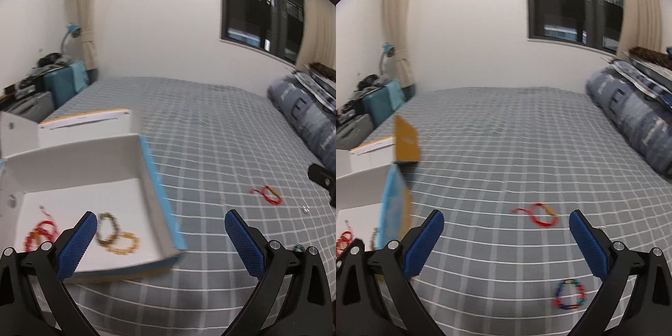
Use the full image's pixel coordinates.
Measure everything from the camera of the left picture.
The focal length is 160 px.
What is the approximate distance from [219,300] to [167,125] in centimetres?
60.0

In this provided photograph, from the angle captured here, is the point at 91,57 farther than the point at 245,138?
Yes

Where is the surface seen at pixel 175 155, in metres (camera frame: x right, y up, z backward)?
(0.023, 0.037, -0.465)

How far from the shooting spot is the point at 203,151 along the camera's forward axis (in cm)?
49.8

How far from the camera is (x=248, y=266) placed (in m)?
0.07

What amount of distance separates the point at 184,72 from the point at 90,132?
92.0cm

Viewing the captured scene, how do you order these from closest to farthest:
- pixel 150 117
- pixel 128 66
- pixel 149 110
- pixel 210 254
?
pixel 210 254, pixel 150 117, pixel 149 110, pixel 128 66

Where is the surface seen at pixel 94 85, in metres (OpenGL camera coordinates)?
(-0.543, 0.618, -0.984)

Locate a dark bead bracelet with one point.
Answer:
(110, 228)

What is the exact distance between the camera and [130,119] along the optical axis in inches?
20.05

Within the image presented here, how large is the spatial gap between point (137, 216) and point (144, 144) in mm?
140

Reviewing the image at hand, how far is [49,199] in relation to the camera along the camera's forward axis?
29.2cm

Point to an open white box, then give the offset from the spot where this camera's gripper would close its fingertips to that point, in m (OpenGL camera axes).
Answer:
(120, 165), offset (-0.096, 0.041, -0.203)

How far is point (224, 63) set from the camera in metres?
0.95

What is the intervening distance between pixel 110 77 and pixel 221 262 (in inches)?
54.97

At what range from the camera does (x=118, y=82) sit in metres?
1.01

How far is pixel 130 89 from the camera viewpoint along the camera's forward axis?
0.94m

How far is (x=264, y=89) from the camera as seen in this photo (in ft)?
3.33
